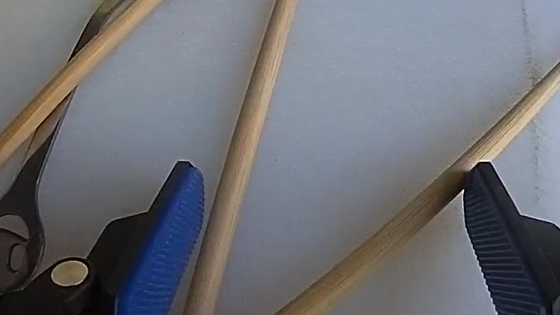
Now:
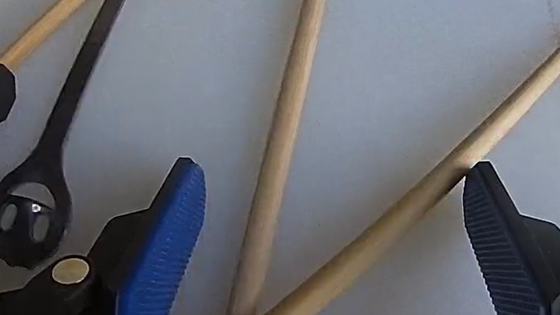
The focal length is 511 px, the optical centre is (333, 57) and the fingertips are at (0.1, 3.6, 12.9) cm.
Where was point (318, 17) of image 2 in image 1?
[279, 51]
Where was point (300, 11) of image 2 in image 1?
[261, 44]
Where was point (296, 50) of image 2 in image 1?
[254, 85]
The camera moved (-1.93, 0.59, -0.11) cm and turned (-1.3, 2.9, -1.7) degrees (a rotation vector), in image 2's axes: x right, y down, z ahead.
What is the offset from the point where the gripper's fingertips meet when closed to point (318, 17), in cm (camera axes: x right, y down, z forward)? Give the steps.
Same point in image 1: (279, 51)
Lens distortion: small
With the camera's turn undone = (279, 51) rotated by (1.3, -2.9, 1.7) degrees = (253, 37)
Shift in x = 253 - 318 = -65 px
Pixels from centre = 253 - 333 = -80 px
Depth = (focal length * move right - pixels from centre * move ahead) / shift = (511 * (-1.93) - (-80) * (-0.11)) / (-65) = (-986.23 - 8.8) / (-65) = -995.03 / (-65) = 15.3 cm
Right of the camera = (x - centre x) * depth / focal length = (318 - 333) * 15.3 / 511 = -0.4 cm
Down from the camera = (y - centre y) * depth / focal length = (17 - 57) * 15.3 / 511 = -1.2 cm
Offset = (right, down, depth) - fingertips = (-0.4, -1.2, 15.3) - (0.1, 3.6, 12.9) = (-0.5, -4.8, 2.4) cm
Would closing now pinch that exact spot? no
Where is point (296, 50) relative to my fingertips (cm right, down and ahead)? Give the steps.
Same point in image 1: (254, 85)
Lens distortion: small
With the camera's turn undone = (254, 85) rotated by (1.3, -2.9, 1.7) degrees = (227, 71)
Shift in x = 227 - 296 = -69 px
Pixels from centre = 227 - 333 = -106 px
Depth = (focal length * move right - pixels from centre * move ahead) / shift = (511 * (-1.93) - (-106) * (-0.11)) / (-69) = (-986.23 - 11.66) / (-69) = -997.89 / (-69) = 14.5 cm
Right of the camera = (x - centre x) * depth / focal length = (296 - 333) * 14.5 / 511 = -1.0 cm
Down from the camera = (y - centre y) * depth / focal length = (50 - 57) * 14.5 / 511 = -0.2 cm
Offset = (right, down, depth) - fingertips = (-1.0, -0.2, 14.5) - (0.1, 3.6, 12.9) = (-1.1, -3.8, 1.6) cm
Would closing now pinch that exact spot? no
